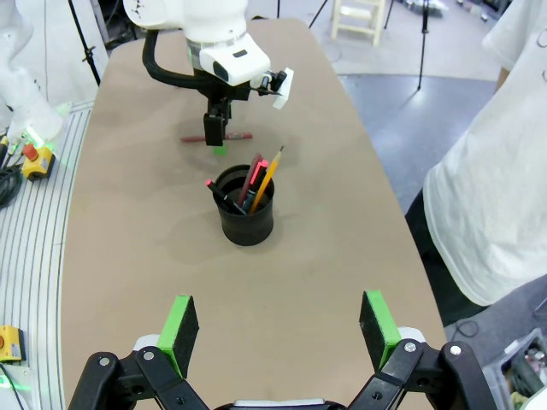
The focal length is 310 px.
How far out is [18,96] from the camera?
0.595 meters

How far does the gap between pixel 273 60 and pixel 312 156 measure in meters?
0.330

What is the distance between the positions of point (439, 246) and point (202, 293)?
48.9 centimetres

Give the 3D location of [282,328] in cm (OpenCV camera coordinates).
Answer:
(1.2, 16.1, 41.8)

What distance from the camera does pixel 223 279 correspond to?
0.452 meters

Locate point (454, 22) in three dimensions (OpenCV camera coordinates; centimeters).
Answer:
(237.1, -252.0, 303.7)

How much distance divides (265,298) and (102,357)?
36.0 centimetres

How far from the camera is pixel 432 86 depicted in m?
2.209

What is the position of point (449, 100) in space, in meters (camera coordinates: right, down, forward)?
(1.425, -0.925, 2.135)

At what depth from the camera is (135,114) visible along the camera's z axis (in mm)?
627

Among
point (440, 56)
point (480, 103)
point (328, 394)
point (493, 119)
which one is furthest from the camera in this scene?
point (440, 56)

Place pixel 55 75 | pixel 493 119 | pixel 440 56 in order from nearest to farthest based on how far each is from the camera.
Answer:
pixel 493 119 → pixel 55 75 → pixel 440 56

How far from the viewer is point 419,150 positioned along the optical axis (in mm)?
1845

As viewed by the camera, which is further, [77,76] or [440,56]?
[440,56]

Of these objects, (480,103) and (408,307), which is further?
(480,103)

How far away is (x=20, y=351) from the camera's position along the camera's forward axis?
46.2 centimetres

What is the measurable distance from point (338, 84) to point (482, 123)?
342 millimetres

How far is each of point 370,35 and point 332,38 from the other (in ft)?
1.415

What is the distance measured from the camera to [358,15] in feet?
8.448

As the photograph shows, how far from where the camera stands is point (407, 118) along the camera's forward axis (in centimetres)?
198.9

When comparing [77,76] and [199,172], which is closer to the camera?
[199,172]

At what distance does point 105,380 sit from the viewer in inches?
3.16

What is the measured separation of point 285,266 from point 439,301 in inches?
17.26
